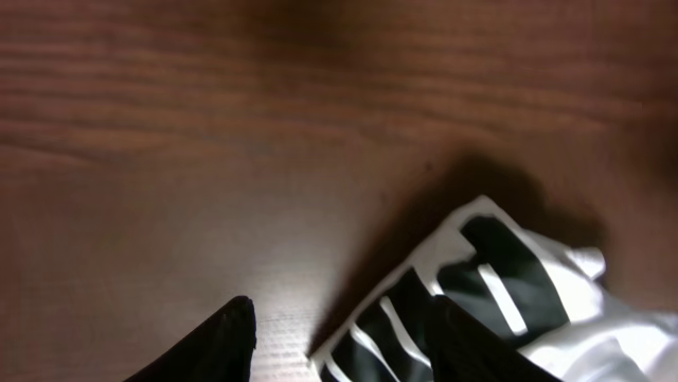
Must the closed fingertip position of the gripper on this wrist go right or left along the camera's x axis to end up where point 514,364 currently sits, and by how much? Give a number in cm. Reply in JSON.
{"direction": "right", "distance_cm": 3.1}

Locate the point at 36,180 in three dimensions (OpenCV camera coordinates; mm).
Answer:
(-179, -6, 199)

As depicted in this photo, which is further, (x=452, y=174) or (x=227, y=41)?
(x=452, y=174)

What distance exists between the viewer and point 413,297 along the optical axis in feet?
0.676

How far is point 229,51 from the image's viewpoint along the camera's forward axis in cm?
20.8

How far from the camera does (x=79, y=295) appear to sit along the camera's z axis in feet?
0.693

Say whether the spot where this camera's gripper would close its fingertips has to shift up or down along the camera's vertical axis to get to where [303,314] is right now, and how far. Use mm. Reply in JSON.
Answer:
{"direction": "down", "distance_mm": 52}

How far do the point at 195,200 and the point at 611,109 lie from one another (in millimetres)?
311

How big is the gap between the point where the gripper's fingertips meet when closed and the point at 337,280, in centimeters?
14.7

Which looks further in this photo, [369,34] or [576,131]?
[576,131]

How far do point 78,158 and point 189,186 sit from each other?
0.063 m

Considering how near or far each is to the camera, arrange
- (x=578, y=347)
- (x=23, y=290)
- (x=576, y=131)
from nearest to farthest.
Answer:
(x=578, y=347)
(x=23, y=290)
(x=576, y=131)

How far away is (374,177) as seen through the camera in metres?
0.235

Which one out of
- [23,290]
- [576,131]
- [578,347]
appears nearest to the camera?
[578,347]

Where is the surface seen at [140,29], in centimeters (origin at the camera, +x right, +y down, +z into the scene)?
(-11.8, -9.4, 19.8)

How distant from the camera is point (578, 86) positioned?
0.832ft

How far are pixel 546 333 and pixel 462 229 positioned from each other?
6.9 cm

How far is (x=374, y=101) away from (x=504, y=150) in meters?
0.104

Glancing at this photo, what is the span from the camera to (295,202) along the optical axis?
22.7cm

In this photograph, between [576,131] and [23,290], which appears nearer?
[23,290]

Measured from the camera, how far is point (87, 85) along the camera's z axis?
0.646 ft

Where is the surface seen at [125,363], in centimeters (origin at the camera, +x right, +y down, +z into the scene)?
(-14.2, 11.2, 22.2)

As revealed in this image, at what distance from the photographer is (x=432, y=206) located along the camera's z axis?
0.805 feet

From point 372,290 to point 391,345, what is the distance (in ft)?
0.147

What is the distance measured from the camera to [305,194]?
0.228 m

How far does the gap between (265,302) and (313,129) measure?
0.120 meters

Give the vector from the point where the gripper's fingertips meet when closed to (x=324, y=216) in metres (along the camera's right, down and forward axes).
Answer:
(-0.011, -0.017, 0.137)
